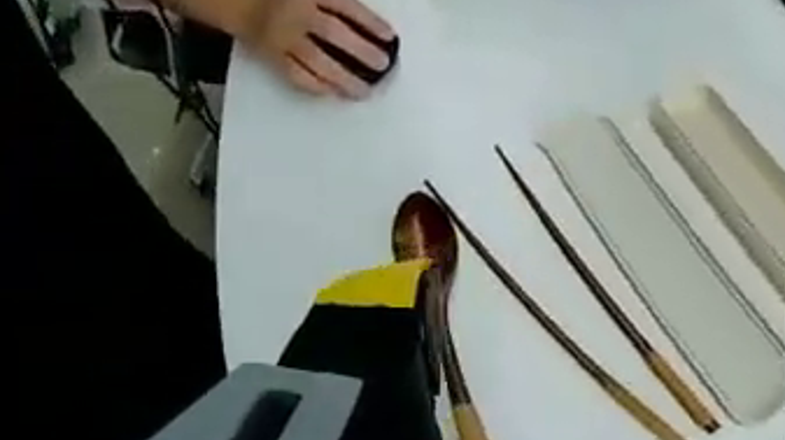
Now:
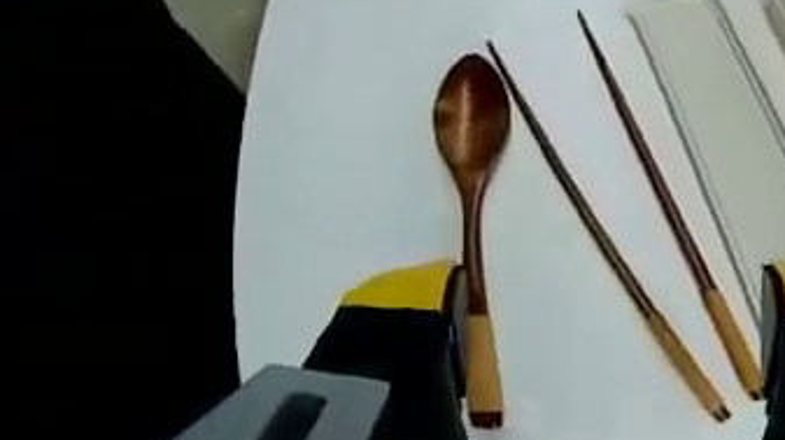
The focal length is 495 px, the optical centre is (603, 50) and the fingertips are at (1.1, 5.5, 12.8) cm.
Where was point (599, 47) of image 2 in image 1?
[518, 173]
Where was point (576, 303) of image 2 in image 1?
[542, 382]
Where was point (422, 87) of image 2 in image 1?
[375, 223]
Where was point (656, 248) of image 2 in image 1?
[599, 329]
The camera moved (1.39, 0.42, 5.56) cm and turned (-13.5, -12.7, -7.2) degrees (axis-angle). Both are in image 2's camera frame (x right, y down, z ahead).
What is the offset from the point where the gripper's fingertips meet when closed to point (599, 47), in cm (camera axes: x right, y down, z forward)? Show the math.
Same point in image 1: (518, 173)
Lens distortion: too large to triangulate
Estimated depth ~ 28.4 cm
Right of the camera = (x - centre x) * depth / focal length = (599 - 603) * 28.4 / 495 = -0.2 cm
Down from the camera = (y - centre y) * depth / focal length = (47 - 50) * 28.4 / 495 = -0.2 cm
Offset = (right, down, depth) - fingertips = (-0.2, -0.2, 28.4) - (1.1, 5.5, 12.8) = (-1.3, -5.7, 15.6) cm
Between the fingers? no
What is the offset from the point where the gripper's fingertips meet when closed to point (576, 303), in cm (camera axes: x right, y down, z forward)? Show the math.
Same point in image 1: (542, 382)
Lens distortion: too large to triangulate
Estimated depth ~ 20.5 cm
Right of the camera ~ -1.2 cm
Down from the camera ~ 11.6 cm
Offset = (right, down, depth) - fingertips = (-1.2, 11.6, 20.5) - (1.1, 5.5, 12.8) = (-2.3, 6.1, 7.7) cm
Between the fingers? no
